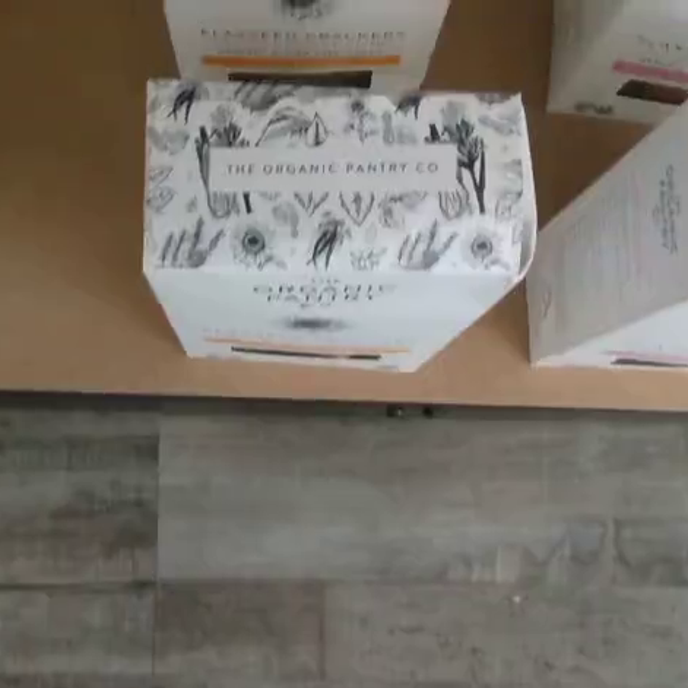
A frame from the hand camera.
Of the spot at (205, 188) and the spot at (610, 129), the spot at (610, 129) is lower.
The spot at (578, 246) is 8.0 centimetres above the shelf.
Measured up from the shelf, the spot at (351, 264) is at 18.2 centimetres.
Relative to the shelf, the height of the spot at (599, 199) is 10.6 centimetres.
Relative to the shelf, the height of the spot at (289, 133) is 18.8 centimetres.
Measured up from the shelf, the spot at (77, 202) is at 0.0 centimetres.
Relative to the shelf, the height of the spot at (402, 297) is 15.3 centimetres.
